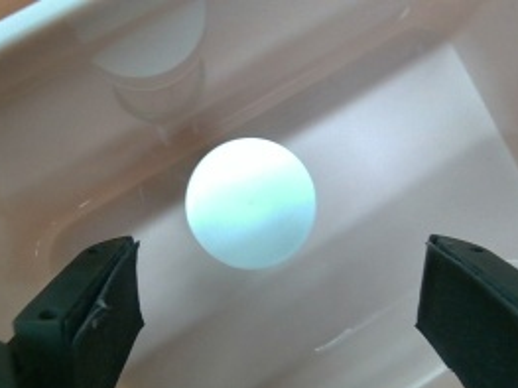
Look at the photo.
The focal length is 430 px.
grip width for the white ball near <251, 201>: 4.0 cm
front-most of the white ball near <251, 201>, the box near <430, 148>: The white ball
